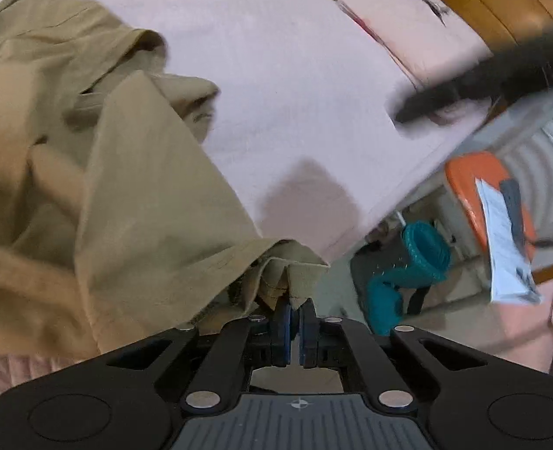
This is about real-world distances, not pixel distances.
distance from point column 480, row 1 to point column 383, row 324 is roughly 107.9 cm
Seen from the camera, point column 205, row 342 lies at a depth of 9.2 cm.
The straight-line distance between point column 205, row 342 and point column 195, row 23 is 42.4 cm.
